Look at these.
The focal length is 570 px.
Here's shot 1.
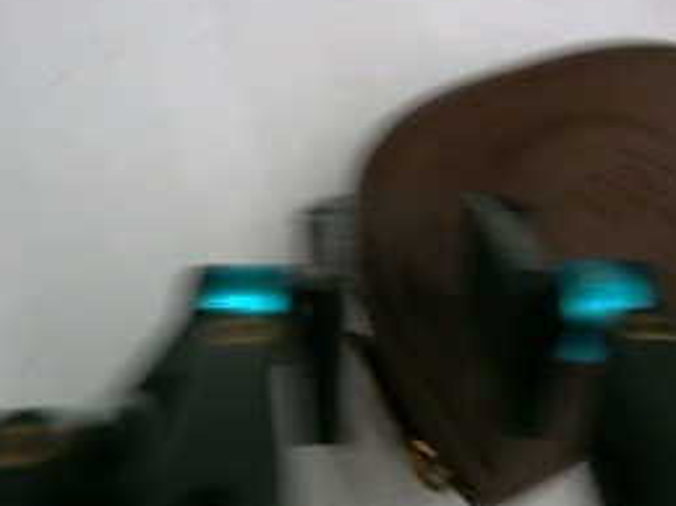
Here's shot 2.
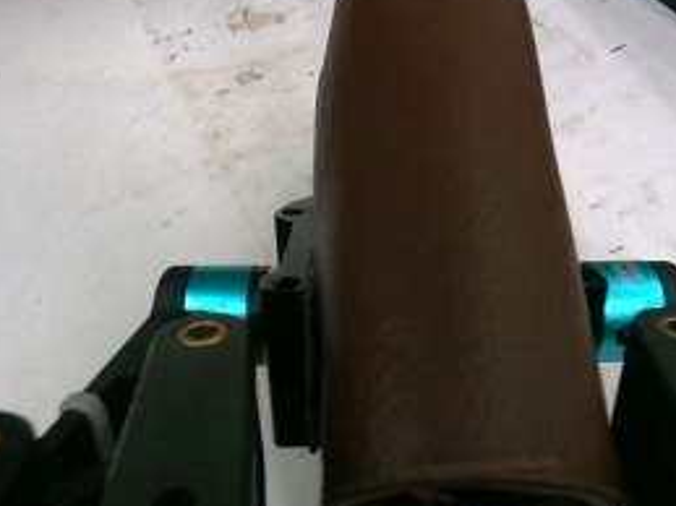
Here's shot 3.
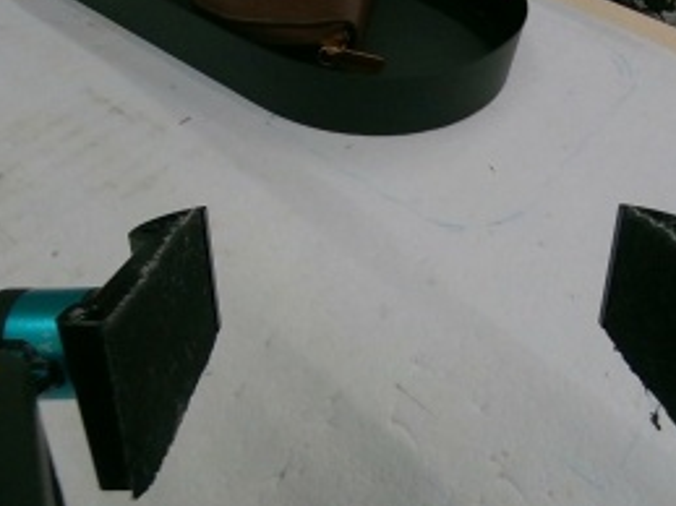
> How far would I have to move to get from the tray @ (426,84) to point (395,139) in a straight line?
About 2.7cm
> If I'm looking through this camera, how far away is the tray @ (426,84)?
About 23.1cm
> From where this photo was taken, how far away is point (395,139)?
About 24.7cm
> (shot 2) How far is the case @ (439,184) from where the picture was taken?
About 7.1cm
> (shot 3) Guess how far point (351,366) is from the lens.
About 17.5cm
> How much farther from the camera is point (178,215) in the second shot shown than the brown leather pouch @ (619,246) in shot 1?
4.2cm
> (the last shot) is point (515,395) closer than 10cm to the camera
No
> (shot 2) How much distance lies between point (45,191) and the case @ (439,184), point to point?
About 14.5cm
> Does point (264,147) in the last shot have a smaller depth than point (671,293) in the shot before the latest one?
No
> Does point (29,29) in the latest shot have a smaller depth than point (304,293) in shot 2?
No
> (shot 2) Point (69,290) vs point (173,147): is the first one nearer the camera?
Yes
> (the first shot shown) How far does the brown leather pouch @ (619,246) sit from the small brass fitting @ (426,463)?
About 6.4cm
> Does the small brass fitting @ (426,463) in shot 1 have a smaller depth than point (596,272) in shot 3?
Yes
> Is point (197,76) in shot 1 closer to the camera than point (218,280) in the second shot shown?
No
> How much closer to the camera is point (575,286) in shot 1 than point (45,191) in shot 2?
9.8cm
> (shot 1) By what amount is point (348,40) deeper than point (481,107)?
About 2.5cm
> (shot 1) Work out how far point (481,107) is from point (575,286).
About 7.1cm
